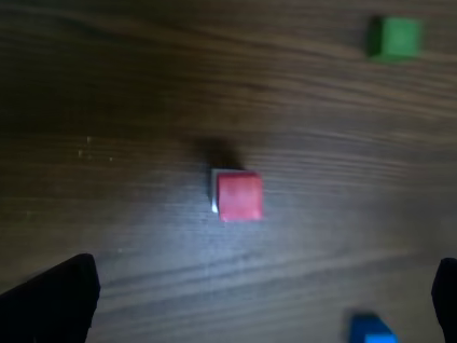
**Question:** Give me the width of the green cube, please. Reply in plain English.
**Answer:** The green cube is approximately 3.5 cm in width.

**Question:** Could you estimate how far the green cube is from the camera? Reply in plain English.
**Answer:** The green cube appears at a camera distance of 24.0 cm.

